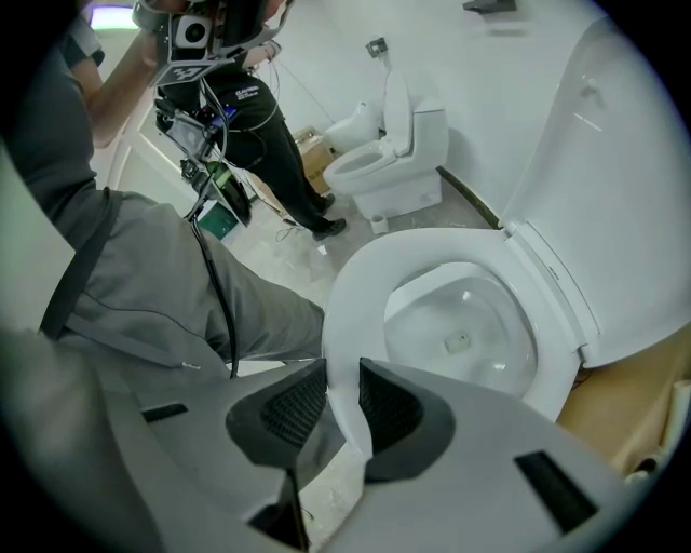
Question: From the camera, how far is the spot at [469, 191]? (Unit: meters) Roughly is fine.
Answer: It's 0.81 m away.

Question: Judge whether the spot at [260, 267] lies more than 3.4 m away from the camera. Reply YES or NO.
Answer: NO.

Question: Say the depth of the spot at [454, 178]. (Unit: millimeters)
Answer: That's 907 mm.

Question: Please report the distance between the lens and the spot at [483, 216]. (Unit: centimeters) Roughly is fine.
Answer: Looks like 77 cm.

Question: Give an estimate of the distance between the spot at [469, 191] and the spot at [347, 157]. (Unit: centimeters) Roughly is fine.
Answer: The distance is about 81 cm.

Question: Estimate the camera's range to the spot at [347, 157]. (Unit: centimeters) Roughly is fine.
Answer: Roughly 90 cm from the viewpoint.

